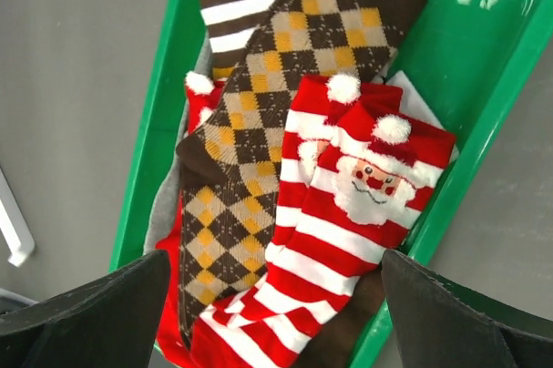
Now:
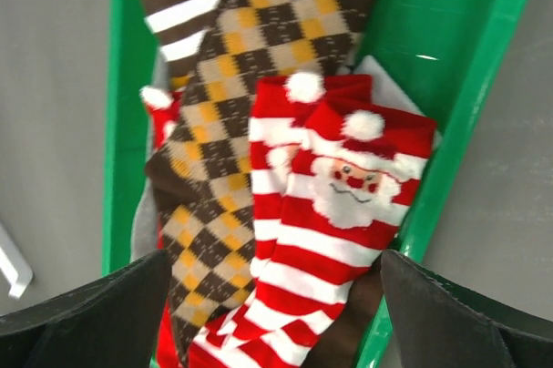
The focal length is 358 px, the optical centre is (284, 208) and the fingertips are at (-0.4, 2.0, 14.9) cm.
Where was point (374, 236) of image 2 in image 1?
[387, 235]
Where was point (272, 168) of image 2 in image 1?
[301, 159]
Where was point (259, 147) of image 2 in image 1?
[293, 137]
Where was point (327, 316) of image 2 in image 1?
[331, 307]
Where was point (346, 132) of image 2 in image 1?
[376, 133]
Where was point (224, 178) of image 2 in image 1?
[253, 164]
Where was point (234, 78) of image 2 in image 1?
[277, 73]
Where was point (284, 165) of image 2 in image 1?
[312, 158]
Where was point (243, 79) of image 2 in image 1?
[284, 76]
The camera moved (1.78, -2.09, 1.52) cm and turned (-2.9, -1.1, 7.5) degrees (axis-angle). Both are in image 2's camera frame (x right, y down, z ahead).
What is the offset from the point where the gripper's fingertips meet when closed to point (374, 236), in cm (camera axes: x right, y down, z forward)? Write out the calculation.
Same point in image 1: (387, 235)
Lens distortion: small
Corrected for the turn = (387, 235) rotated by (2.9, 1.1, -7.5) degrees = (396, 203)
Disparity in y = 203 - 236 = -33 px
Pixels from centre = 203 - 208 = -5 px
Depth = (focal length · move down - pixels from centre · move ahead) / disparity = (358 · (-2.09) - (-5) · 1.52) / (-33) = (-748.22 - (-7.6)) / (-33) = -740.62 / (-33) = 22.4 cm
Right of the camera = (x - centre x) · depth / focal length = (374 - 284) · 22.4 / 358 = 5.6 cm
Down from the camera = (y - centre y) · depth / focal length = (236 - 208) · 22.4 / 358 = 1.8 cm
Offset = (right, down, depth) - fingertips = (5.6, 1.8, 22.4) - (-0.4, 2.0, 14.9) = (6.0, -0.2, 7.5) cm
Is that point where the fingertips would close? no
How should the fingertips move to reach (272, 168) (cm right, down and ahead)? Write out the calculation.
Same point in image 1: (301, 159)
Lens distortion: small
Corrected for the turn = (301, 159) rotated by (2.9, 1.1, -7.5) degrees = (300, 138)
Disparity in y = 138 - 168 = -30 px
Pixels from centre = 138 - 208 = -70 px
Depth = (focal length · move down - pixels from centre · move ahead) / disparity = (358 · (-2.09) - (-70) · 1.52) / (-30) = (-748.22 - (-106.4)) / (-30) = -641.82 / (-30) = 21.4 cm
Right of the camera = (x - centre x) · depth / focal length = (272 - 284) · 21.4 / 358 = -0.7 cm
Down from the camera = (y - centre y) · depth / focal length = (168 - 208) · 21.4 / 358 = -2.4 cm
Offset = (right, down, depth) - fingertips = (-0.7, -2.4, 21.4) - (-0.4, 2.0, 14.9) = (-0.3, -4.4, 6.5) cm
Is that point where the fingertips would close? no
